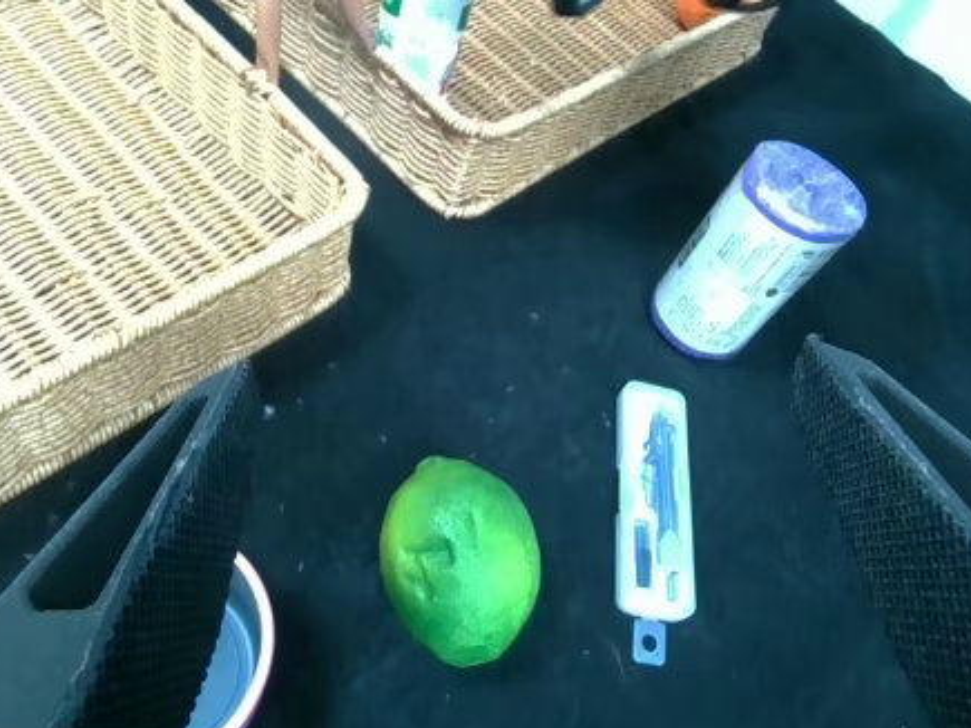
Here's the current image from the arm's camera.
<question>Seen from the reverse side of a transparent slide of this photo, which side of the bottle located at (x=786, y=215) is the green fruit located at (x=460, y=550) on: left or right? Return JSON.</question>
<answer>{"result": "right"}</answer>
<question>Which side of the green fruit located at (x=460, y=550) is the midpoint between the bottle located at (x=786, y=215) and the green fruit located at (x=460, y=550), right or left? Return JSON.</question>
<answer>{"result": "right"}</answer>
